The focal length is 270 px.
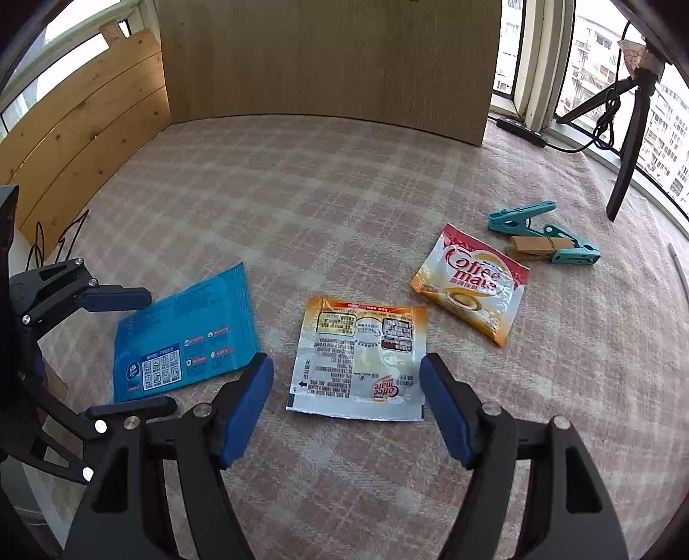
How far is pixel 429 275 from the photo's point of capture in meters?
0.141

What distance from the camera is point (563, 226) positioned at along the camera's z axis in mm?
158

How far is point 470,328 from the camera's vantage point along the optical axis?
0.421 ft

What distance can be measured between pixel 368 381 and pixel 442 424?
44mm

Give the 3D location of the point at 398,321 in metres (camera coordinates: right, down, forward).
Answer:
(0.027, 0.017, 0.132)

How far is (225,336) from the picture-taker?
0.136 m

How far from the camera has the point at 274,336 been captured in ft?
0.448

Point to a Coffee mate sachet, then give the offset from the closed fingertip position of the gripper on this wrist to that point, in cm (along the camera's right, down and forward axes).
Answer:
(472, 282), offset (7.0, -3.9, 0.8)

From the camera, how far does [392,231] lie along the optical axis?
166 mm

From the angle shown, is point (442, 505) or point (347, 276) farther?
point (347, 276)

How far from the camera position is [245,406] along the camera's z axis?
81mm

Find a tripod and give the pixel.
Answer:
(637,127)

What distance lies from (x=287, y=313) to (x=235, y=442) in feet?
0.273

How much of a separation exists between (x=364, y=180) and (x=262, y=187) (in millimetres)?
86

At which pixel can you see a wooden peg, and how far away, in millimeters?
(545, 239), 139 millimeters

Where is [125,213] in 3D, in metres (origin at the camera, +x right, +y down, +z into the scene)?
(-0.264, -0.089, 0.227)

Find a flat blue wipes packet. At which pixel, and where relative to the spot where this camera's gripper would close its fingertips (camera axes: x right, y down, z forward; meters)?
(185, 336), offset (-0.098, -0.007, 0.008)

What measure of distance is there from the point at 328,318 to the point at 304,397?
4.3 centimetres

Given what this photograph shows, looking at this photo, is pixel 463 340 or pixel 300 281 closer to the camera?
pixel 463 340

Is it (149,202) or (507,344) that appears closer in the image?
(507,344)

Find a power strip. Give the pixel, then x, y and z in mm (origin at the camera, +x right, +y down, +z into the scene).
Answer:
[521,132], at (213, -188, 227)

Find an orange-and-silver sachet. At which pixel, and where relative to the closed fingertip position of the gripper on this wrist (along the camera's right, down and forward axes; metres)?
(360, 356), offset (0.006, -0.003, -0.004)

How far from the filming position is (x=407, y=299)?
0.141m
